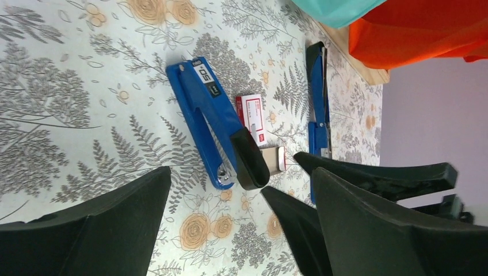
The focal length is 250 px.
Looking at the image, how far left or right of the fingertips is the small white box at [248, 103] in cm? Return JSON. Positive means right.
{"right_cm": 0.6}

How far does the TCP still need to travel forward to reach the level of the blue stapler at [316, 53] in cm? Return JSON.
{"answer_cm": 30.6}

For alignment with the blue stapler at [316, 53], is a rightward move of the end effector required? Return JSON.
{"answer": true}

